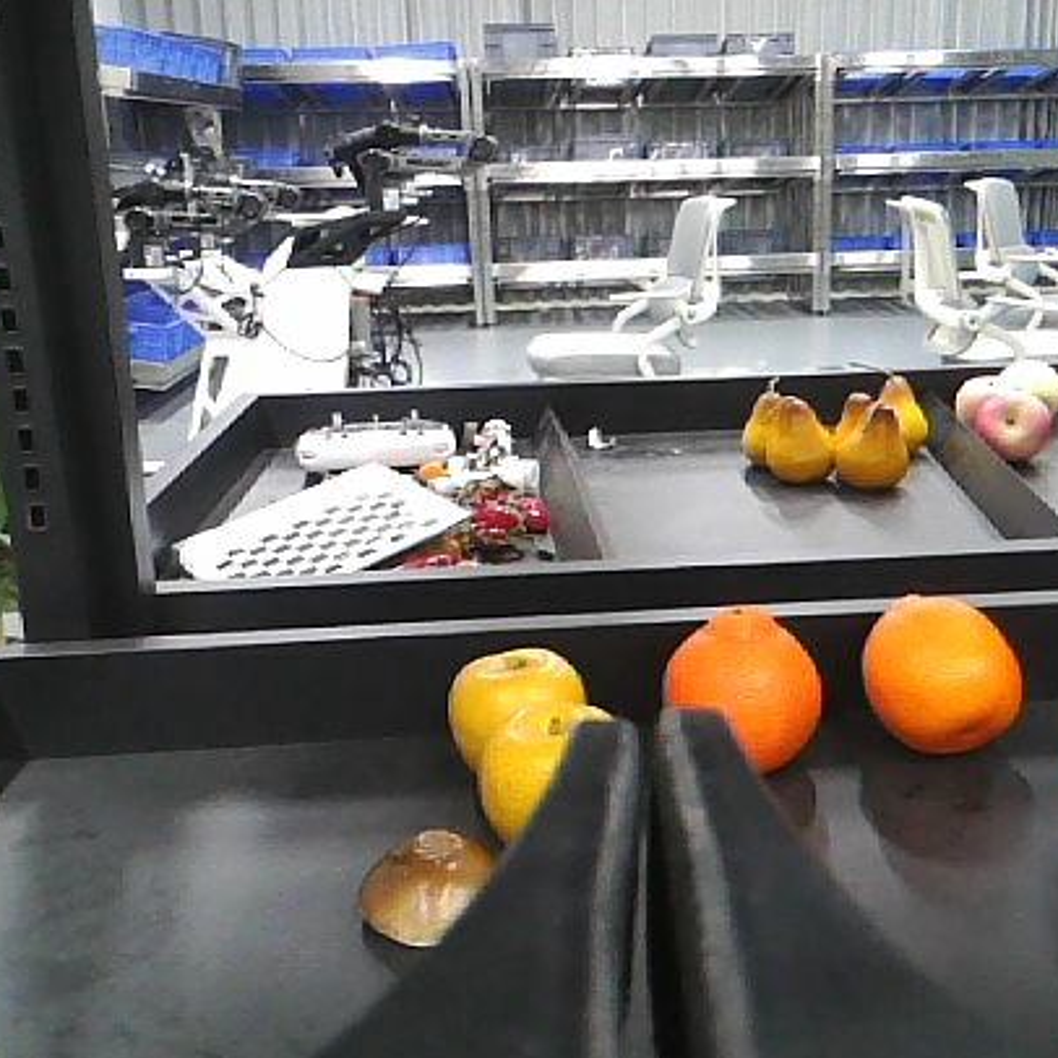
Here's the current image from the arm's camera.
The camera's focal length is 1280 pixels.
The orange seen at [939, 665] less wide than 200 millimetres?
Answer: yes
